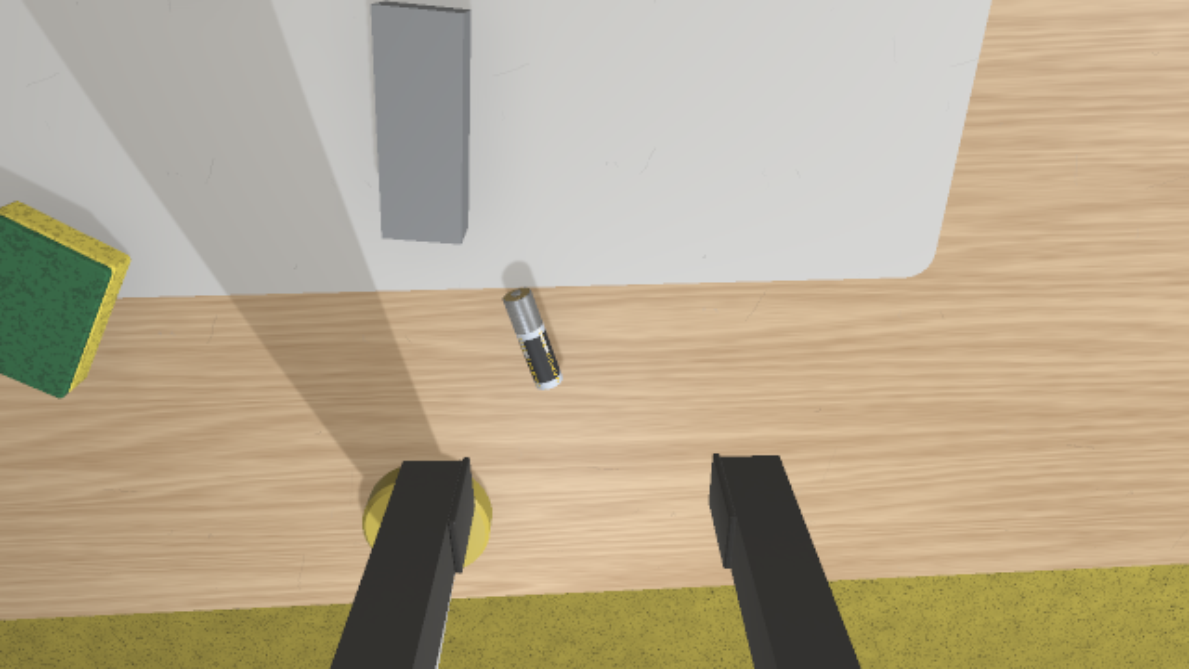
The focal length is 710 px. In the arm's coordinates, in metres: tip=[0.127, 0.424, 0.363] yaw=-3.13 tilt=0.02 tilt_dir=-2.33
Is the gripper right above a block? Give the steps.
Block: at (422, 119)
Going straight down, the gripper lands at: (578, 127)
Gap right in the image ≈ -0.079 m
Gap up in the image ≈ 0.012 m
Image right, in the arm's axes = (cos(yaw), sin(yaw)) = (cos(-3.13), sin(-3.13)) = (-1.000, -0.012)
Image up, in the arm's axes = (-sin(yaw), cos(yaw)) = (0.012, -1.000)
Move = gap right × image right + gap up × image up = -0.079 × (-1.000, -0.012) + 0.012 × (0.012, -1.000) = (0.079, -0.011) m
Target = tip + move = (0.127, 0.424) + (0.079, -0.011) = (0.206, 0.413) m
Distance to move = √(0.079² + (-0.011)²) = 0.080 m
Lined up (within 0.02 m)? 0.080 ≥ 0.02, so no
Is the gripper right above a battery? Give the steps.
Battery: at (532, 339)
Going straight down, the gripper lands at: (578, 127)
Gap right in the image ≈ -0.030 m
Gap up in the image ≈ -0.123 m
Image right, in the arm's axes = (cos(yaw), sin(yaw)) = (cos(-3.13), sin(-3.13)) = (-1.000, -0.012)
Image up, in the arm's axes = (-sin(yaw), cos(yaw)) = (0.012, -1.000)
Move = gap right × image right + gap up × image up = -0.030 × (-1.000, -0.012) + (-0.123) × (0.012, -1.000) = (0.029, 0.123) m
Target = tip + move = (0.127, 0.424) + (0.029, 0.123) = (0.156, 0.547) m
Distance to move = √(0.029² + 0.123²) = 0.126 m
Lined up (within 0.02 m)? 0.126 ≥ 0.02, so no
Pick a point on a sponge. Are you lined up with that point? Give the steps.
Sponge: at (52, 298)
Going straight down, the gripper lands at: (578, 127)
Gap right in the image ≈ -0.301 m
Gap up in the image ≈ -0.085 m
Image right, in the arm's axes = (cos(yaw), sin(yaw)) = (cos(-3.13), sin(-3.13)) = (-1.000, -0.012)
Image up, in the arm's axes = (-sin(yaw), cos(yaw)) = (0.012, -1.000)
Move = gap right × image right + gap up × image up = -0.301 × (-1.000, -0.012) + (-0.085) × (0.012, -1.000) = (0.300, 0.089) m
Target = tip + move = (0.127, 0.424) + (0.300, 0.089) = (0.427, 0.513) m
Distance to move = √(0.300² + 0.089²) = 0.313 m
Lined up (within 0.02 m)? 0.313 ≥ 0.02, so no
